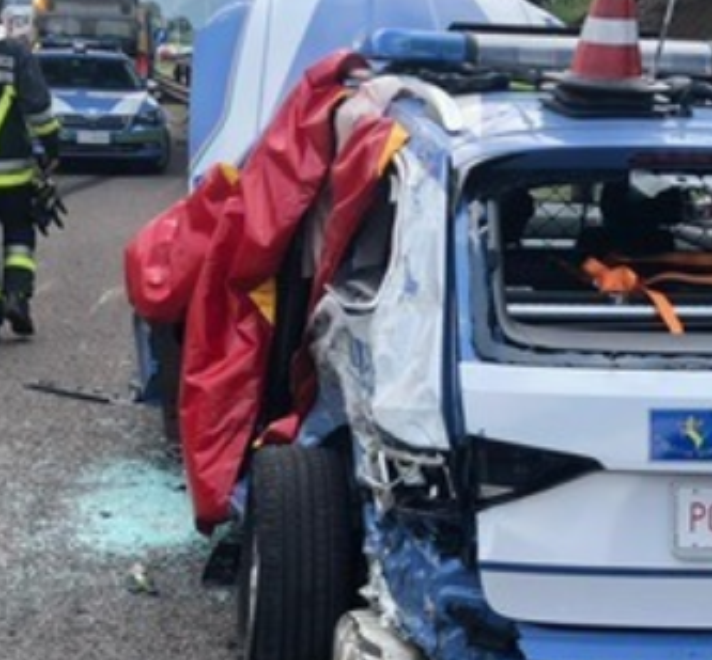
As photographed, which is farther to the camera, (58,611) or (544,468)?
(58,611)

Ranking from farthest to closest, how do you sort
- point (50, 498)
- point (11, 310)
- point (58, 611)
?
point (11, 310) → point (50, 498) → point (58, 611)

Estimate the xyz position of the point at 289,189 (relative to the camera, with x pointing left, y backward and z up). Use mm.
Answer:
(184, -4361, 392)

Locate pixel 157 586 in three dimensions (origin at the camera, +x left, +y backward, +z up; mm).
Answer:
(602, -4778, -778)

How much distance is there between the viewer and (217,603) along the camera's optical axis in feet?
15.3

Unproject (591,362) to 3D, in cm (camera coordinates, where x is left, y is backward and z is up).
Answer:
(-45, -302, -6)

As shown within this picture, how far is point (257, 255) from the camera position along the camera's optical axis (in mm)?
4395

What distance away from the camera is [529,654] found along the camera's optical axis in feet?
9.50

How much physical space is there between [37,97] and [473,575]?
5.79m

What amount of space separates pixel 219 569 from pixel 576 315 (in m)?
1.92

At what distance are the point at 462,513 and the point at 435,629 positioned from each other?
0.81 feet

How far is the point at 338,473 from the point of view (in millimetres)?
3820

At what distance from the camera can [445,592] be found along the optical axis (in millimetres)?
2990

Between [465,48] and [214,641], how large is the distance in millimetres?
1805

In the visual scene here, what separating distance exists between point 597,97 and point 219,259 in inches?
58.8

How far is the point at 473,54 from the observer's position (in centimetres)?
446

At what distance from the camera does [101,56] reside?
64.5 feet

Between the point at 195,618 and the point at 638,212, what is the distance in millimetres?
1706

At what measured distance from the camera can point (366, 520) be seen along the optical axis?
3.53 metres

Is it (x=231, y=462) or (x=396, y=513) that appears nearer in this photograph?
(x=396, y=513)

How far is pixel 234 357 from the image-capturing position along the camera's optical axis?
4.65 m

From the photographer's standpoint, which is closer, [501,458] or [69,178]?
[501,458]

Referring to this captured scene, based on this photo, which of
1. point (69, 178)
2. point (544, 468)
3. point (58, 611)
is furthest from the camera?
point (69, 178)
